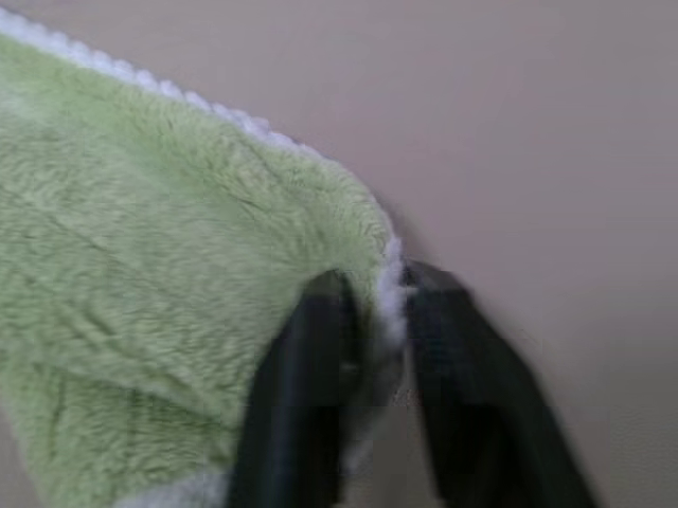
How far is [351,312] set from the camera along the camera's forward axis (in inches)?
3.28

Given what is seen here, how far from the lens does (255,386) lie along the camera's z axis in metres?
0.07

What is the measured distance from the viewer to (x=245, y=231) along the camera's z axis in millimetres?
99

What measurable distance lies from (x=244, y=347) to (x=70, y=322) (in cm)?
3.3

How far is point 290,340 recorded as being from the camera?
0.07 metres

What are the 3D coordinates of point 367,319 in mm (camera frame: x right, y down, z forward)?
(7, 13, 86)

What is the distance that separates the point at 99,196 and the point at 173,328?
4.1 cm

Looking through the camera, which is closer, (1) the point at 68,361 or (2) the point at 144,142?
(1) the point at 68,361

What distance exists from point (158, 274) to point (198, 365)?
0.91 inches

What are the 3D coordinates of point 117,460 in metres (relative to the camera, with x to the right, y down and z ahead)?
(-0.037, 0.036, 0.072)

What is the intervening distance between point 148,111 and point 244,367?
7.7 cm

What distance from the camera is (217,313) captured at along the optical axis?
0.275 feet

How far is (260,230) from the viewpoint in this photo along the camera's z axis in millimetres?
100

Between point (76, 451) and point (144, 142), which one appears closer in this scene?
point (76, 451)

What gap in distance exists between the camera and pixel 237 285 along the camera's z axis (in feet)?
0.30

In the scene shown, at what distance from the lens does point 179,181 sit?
104 millimetres

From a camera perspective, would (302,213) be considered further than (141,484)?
Yes

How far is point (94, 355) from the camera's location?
2.98 inches

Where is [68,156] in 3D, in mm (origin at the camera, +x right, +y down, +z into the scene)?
(-67, -25, 105)

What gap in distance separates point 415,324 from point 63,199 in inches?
3.27

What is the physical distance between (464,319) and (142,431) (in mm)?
60
